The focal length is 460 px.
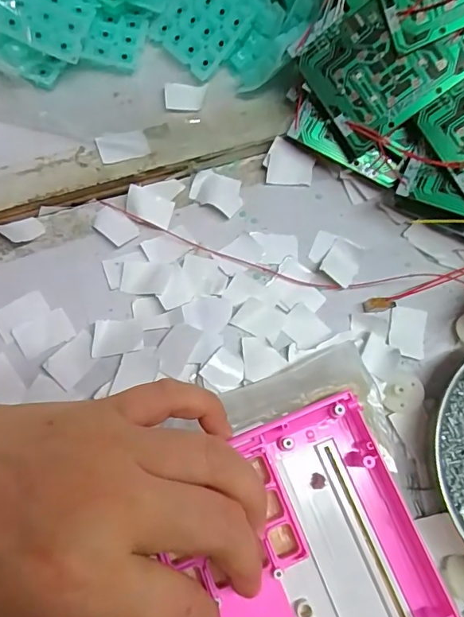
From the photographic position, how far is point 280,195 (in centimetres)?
29.4

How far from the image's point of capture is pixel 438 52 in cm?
24.6

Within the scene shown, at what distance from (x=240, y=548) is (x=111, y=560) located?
0.149ft

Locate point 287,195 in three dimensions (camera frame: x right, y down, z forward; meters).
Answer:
(0.036, -0.072, 0.294)

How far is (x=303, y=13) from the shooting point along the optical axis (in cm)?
27.6

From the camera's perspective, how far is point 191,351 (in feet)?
0.828

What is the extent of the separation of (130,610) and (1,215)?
0.732ft

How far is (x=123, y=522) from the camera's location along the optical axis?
149mm

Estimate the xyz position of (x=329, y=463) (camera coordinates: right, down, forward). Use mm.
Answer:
(46, 73, 217)

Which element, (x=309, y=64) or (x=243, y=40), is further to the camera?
(x=243, y=40)

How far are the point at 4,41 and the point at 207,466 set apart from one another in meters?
0.271

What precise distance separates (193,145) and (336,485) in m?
0.209

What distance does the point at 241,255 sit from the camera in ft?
0.908

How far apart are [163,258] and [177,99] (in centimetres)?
10.8

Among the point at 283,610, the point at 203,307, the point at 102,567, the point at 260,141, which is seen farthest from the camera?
the point at 260,141

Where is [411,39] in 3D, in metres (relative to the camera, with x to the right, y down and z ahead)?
(0.096, -0.144, 0.246)

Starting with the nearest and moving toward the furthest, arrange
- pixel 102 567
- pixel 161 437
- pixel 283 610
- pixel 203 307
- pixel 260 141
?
pixel 102 567 → pixel 161 437 → pixel 283 610 → pixel 203 307 → pixel 260 141

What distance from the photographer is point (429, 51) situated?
0.810 ft

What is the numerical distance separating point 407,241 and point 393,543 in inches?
6.74

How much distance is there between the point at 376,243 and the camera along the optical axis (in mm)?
284

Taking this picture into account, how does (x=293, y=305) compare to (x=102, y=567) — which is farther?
(x=293, y=305)

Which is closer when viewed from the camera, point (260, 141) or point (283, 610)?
point (283, 610)

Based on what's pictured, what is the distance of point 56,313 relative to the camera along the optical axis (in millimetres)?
263
